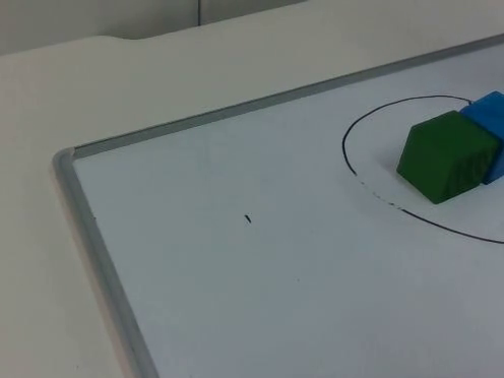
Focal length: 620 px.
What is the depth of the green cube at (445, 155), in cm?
50.6
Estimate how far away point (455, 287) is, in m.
0.477
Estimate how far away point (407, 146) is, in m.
0.534
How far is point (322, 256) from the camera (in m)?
0.498
